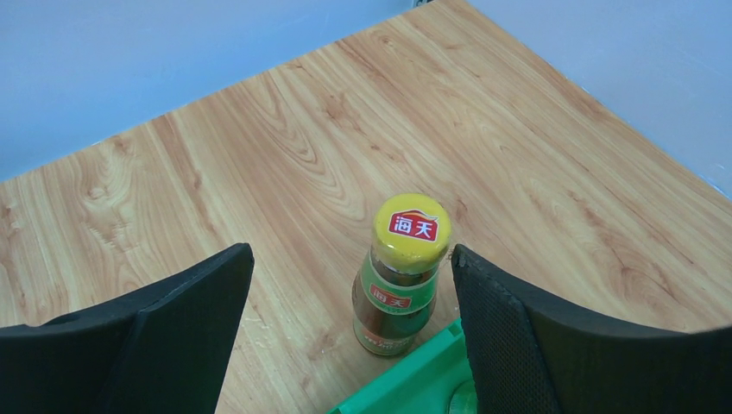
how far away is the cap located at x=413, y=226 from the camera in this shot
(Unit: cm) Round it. The camera is 15 cm from the cap located at x=413, y=226.
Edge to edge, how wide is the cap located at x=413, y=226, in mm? Approximately 31 mm.
